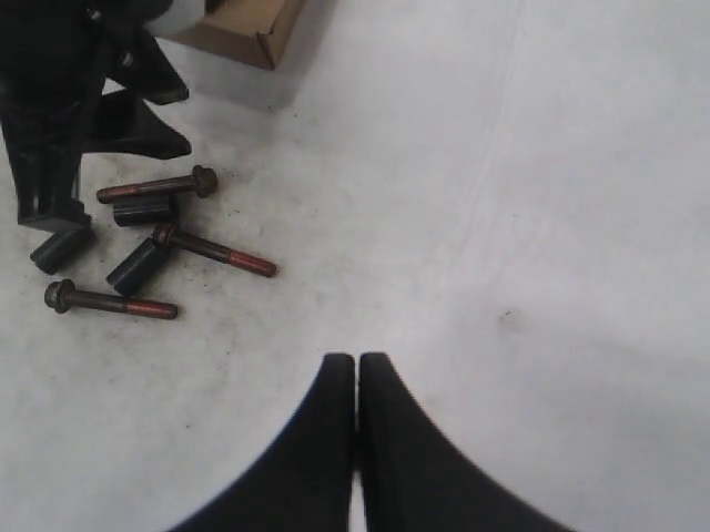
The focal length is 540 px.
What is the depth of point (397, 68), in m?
0.352
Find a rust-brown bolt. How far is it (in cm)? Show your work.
Position in the image: (201, 182)
Edge pixels: (116, 186), (218, 180)
Apparent size = √((218 − 116)² + (186 − 180)²) = 102 px
Actual size ≈ 6.1 cm
Distance = focal length × actual size ÷ apparent size = 540 × 6.1 ÷ 102 = 32.3 cm
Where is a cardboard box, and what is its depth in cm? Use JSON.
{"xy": [242, 30], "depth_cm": 32.0}
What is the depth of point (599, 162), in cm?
33.0
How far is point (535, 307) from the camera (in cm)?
31.3
